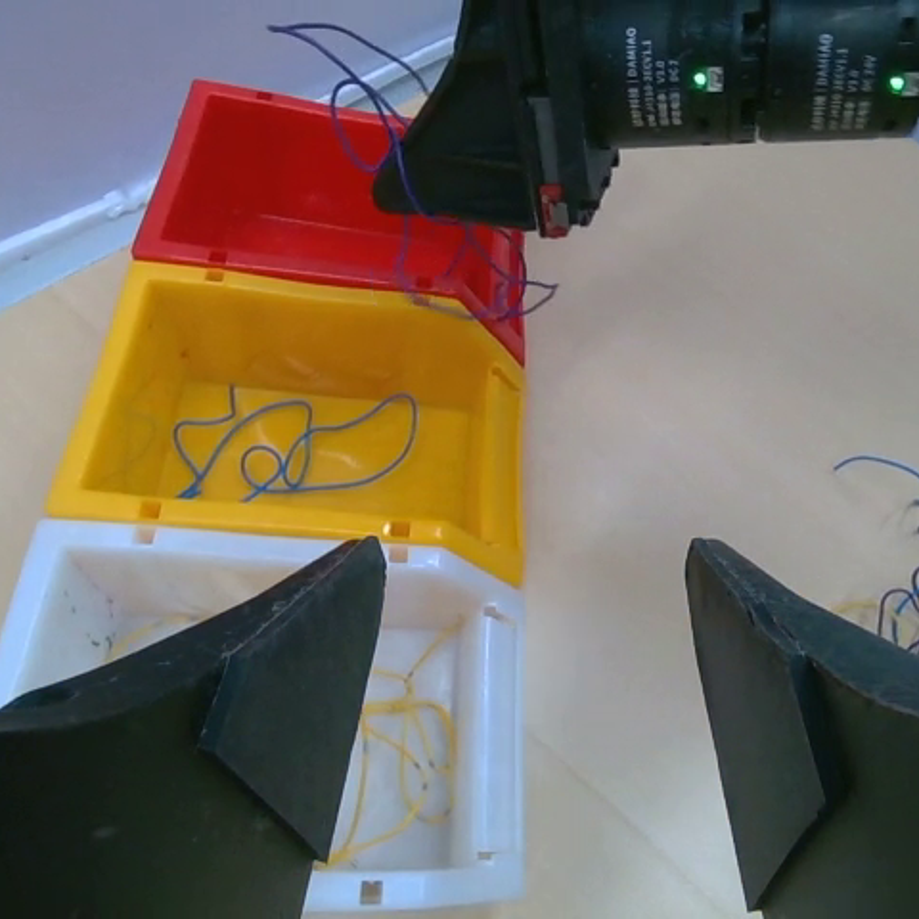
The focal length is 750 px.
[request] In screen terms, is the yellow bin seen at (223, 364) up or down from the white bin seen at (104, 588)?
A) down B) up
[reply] B
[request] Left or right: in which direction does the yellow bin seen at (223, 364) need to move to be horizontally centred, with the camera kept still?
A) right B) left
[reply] A
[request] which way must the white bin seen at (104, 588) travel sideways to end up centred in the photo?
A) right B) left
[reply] A
